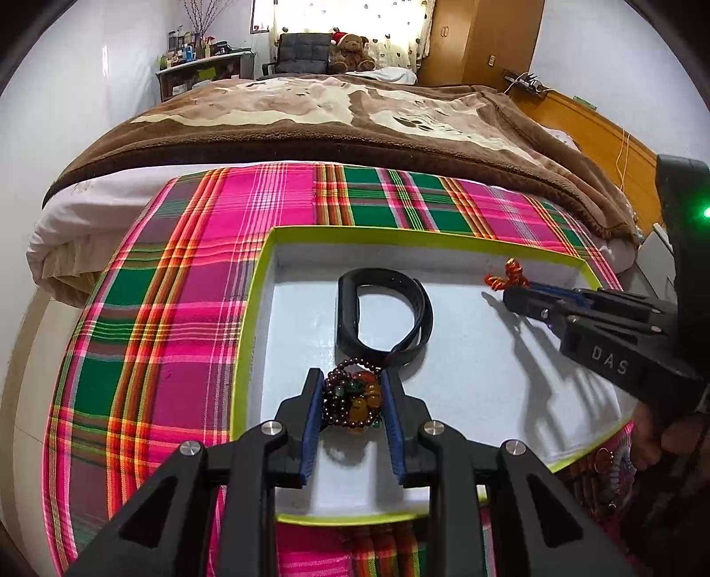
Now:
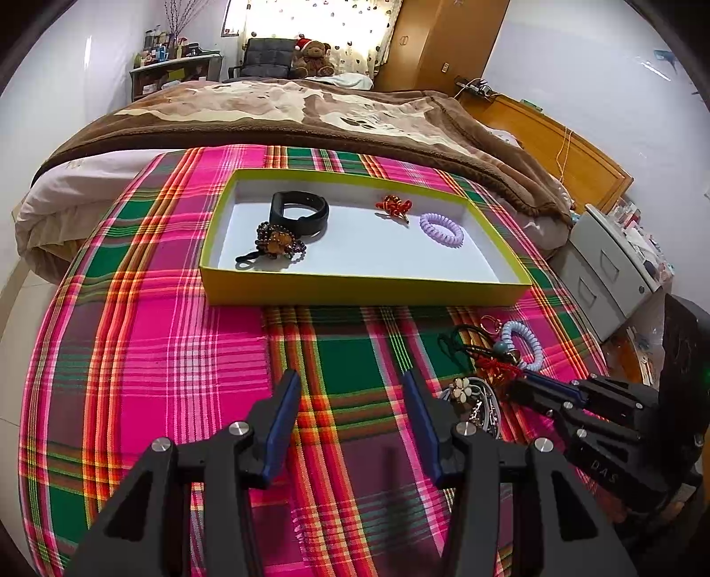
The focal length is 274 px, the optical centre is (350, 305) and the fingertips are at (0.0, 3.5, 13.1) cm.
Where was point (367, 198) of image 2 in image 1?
[470, 266]
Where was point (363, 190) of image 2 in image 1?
[466, 252]
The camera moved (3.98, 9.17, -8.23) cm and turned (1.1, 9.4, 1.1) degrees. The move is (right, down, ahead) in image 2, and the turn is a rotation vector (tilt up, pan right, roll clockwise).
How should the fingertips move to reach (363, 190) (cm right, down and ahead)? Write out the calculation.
Same point in image 1: (466, 252)
Lens distortion: too large to triangulate
Depth ≈ 27.9 cm
Right of the camera ≈ 1.4 cm
Down from the camera ≈ -12.6 cm
From the fingertips = (right, down, depth) - fingertips = (1.4, -12.6, 27.9) - (0.0, 3.5, 13.1) = (1.4, -16.1, 14.8) cm
Between the fingers? no
